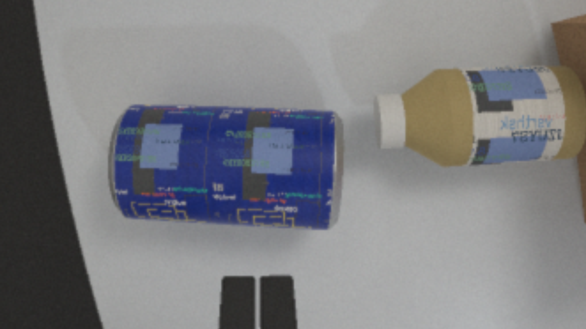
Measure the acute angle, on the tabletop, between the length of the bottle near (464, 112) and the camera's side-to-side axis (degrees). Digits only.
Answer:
5
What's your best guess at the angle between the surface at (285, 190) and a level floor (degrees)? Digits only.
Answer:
5
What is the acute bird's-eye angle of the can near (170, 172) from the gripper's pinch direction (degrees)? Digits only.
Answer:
2
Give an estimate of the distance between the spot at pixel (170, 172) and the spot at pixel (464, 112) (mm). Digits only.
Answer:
153
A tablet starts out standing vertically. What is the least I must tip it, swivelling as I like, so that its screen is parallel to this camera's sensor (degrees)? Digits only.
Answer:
76
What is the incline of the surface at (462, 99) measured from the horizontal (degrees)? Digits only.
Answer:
29
